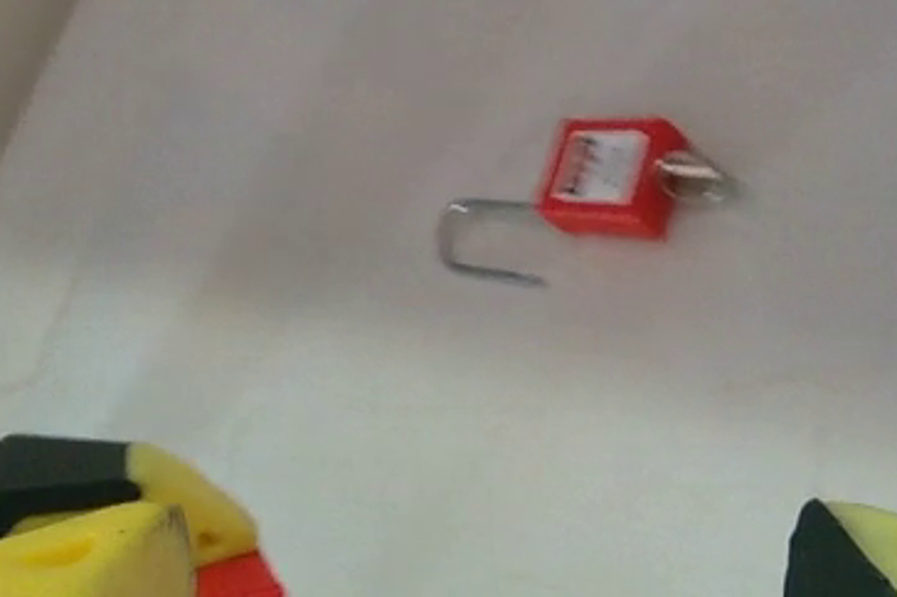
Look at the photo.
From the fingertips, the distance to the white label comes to 25.3 centimetres.
